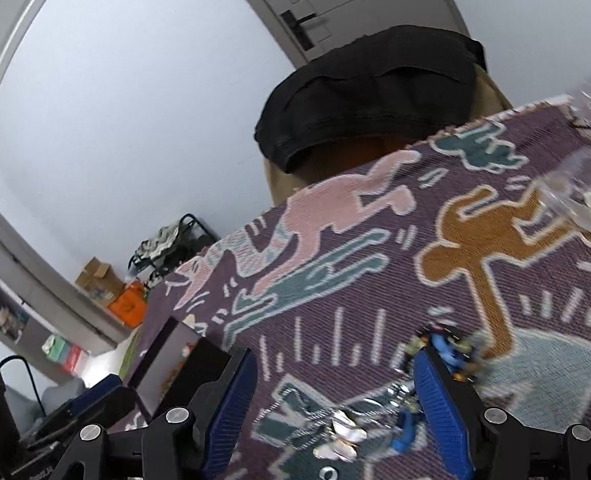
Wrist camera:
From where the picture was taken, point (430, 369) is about 3.8 in away.
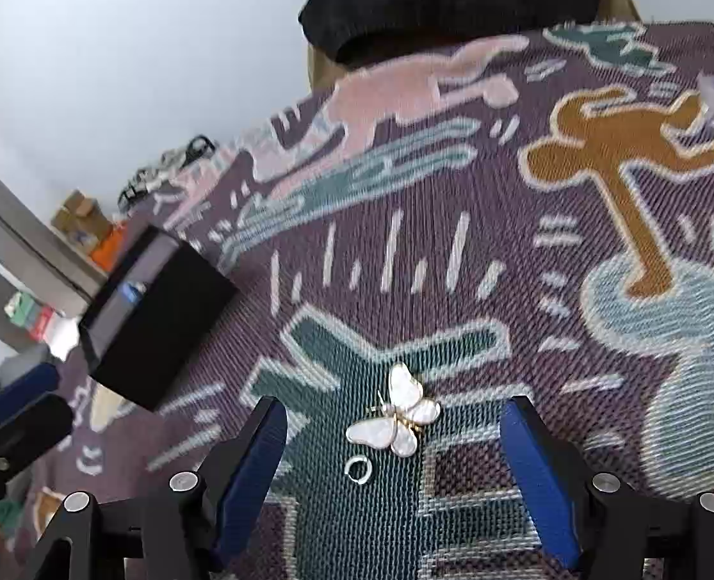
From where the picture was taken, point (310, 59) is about 21.6 in away.
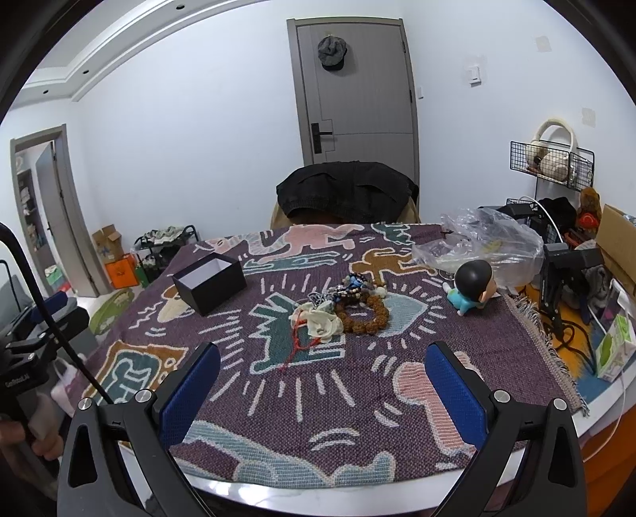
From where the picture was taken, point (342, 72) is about 52.4 in away.
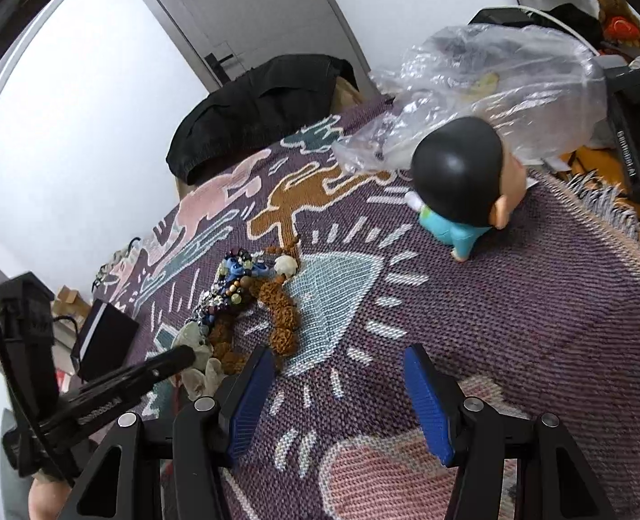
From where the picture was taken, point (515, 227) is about 6.3 in away.
